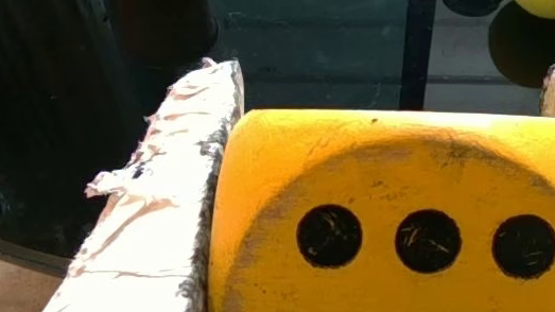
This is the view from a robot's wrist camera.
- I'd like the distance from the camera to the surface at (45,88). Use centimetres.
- 41.6 centimetres
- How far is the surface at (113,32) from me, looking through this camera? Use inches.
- 17.4 inches
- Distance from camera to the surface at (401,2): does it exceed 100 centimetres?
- no
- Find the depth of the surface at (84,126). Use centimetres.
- 39.5 centimetres
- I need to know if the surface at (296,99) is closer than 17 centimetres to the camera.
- no
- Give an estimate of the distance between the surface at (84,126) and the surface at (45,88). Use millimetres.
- 43 millimetres
